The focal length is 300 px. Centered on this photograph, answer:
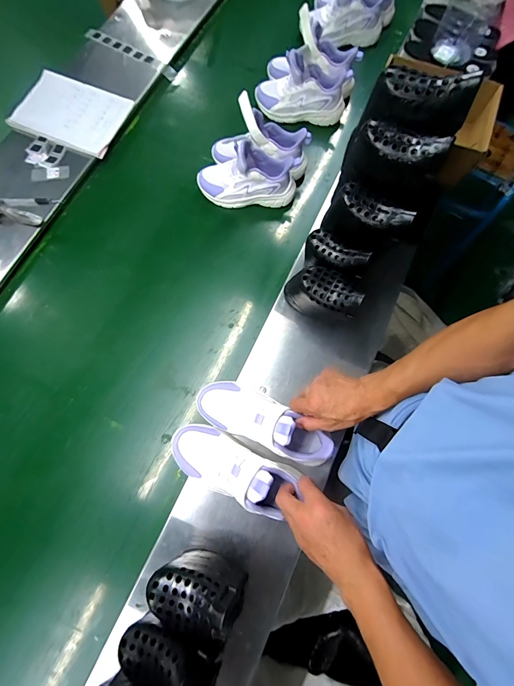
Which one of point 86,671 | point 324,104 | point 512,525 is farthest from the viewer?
point 324,104

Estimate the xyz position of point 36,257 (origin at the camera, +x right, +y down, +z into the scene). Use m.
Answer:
(-0.515, -0.199, 0.712)

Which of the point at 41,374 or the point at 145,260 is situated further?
the point at 145,260

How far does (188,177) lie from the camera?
0.752 m

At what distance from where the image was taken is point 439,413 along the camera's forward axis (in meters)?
0.320

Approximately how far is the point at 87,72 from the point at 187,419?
3.479 feet

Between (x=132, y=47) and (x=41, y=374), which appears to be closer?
(x=41, y=374)

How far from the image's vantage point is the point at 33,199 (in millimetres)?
714

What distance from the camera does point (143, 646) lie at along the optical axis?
0.411m

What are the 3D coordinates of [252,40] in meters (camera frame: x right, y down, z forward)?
(-0.013, -0.965, 0.975)

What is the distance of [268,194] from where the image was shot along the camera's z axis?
2.342ft

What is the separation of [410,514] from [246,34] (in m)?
1.358

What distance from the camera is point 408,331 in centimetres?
133.6

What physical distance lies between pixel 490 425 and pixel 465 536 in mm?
91

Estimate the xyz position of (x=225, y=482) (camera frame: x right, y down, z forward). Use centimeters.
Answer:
(-5.0, 22.6, 49.4)

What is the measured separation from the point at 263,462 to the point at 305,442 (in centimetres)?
10.5

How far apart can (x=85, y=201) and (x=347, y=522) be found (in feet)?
2.885

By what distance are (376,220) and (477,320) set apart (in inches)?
9.69

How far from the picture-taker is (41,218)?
2.294ft

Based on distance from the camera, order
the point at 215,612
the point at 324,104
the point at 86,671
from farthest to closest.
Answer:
the point at 324,104 > the point at 86,671 > the point at 215,612

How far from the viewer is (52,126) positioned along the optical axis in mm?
770

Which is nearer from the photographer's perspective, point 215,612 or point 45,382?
point 215,612

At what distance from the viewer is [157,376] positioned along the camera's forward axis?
0.640 m
